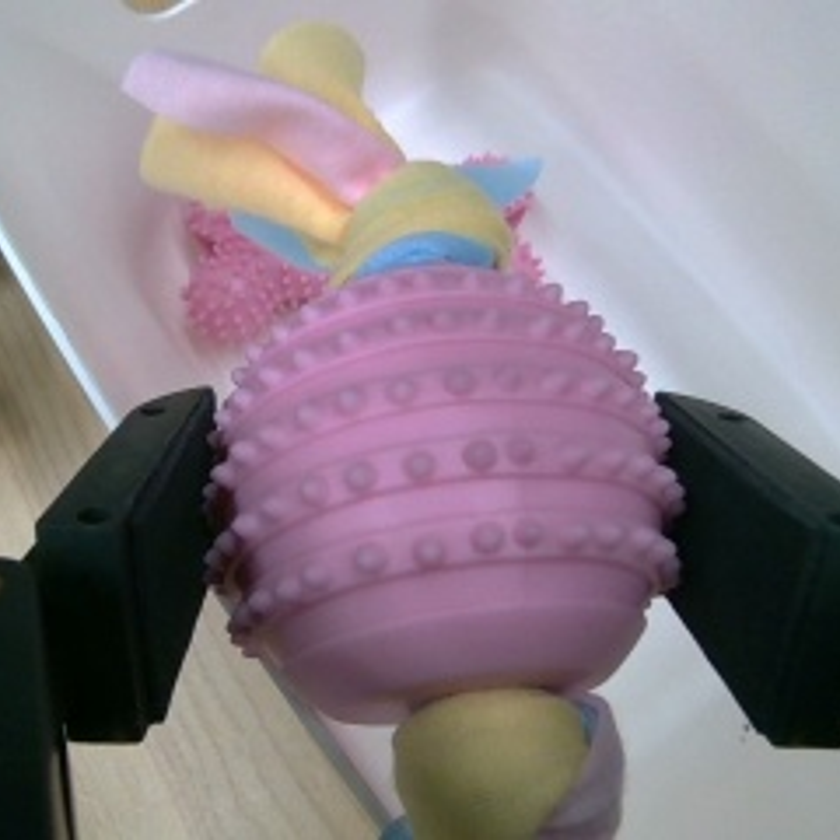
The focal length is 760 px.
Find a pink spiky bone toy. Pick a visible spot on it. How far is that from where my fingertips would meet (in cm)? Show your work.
Where the fingertips would meet: at (429, 463), depth: about 11.2 cm
Pink spiky bone toy: at (446, 491), depth: about 7.3 cm
Forward = object depth - fingertip depth = 7.3 - 11.2 = -3.9 cm
Right of the fingertips: about -0.2 cm
Down from the fingertips: about 0.0 cm
Straight-line distance = sqrt(forward^2 + right^2 + down^2) = sqrt((-3.9)^2 + (-0.2)^2 + 0.0^2) = 3.9 cm
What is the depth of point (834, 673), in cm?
7.2
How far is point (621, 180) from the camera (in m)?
0.264
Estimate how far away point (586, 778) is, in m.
0.073
